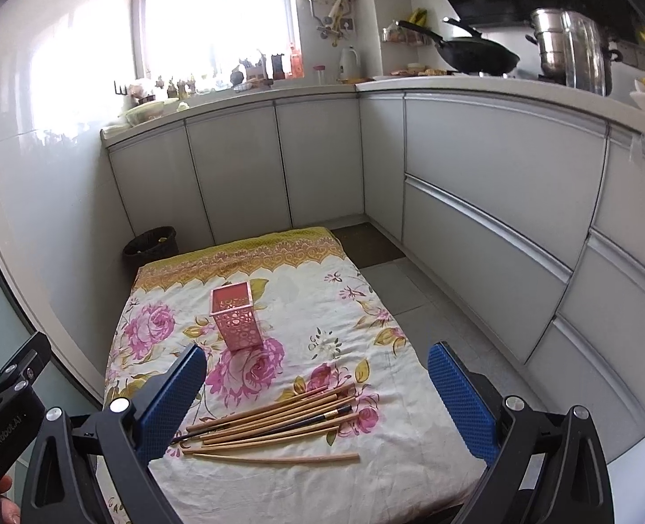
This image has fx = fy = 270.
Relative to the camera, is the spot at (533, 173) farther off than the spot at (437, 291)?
No.

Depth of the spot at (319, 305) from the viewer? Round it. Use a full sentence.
The camera is separated from the spot at (319, 305) by 57 cm.

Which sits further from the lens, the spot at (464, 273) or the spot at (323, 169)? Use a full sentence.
Comparing the spot at (464, 273) and the spot at (323, 169), the more distant object is the spot at (323, 169).

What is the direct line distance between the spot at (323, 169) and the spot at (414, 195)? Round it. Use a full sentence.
The direct distance between the spot at (323, 169) and the spot at (414, 195) works out to 50 cm.

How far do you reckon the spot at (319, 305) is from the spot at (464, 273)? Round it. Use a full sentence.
The spot at (319, 305) and the spot at (464, 273) sit about 52 cm from each other.

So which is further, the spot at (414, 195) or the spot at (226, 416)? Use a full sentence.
Given the spot at (414, 195) and the spot at (226, 416), the farther one from the lens is the spot at (414, 195).

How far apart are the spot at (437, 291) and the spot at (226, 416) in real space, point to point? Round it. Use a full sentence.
The distance separating the spot at (437, 291) and the spot at (226, 416) is roughly 91 cm.

